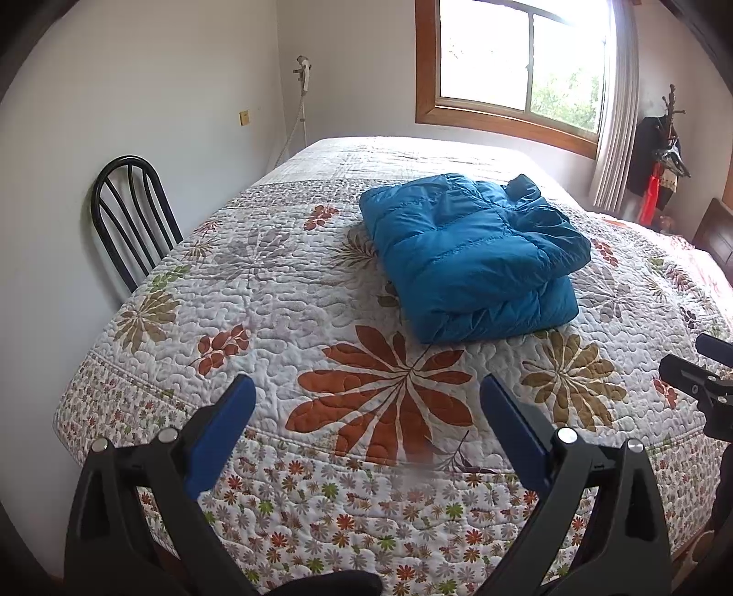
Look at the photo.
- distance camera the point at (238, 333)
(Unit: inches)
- Around 12.5 in.
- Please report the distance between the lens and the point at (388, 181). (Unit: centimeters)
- Around 67.0 cm.
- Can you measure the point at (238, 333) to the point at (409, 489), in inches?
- Best guess: 10.1 in.
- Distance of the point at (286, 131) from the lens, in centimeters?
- That's 174.4 cm.
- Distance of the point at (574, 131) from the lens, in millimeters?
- Estimated at 1423 mm.
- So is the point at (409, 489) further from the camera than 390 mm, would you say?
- no
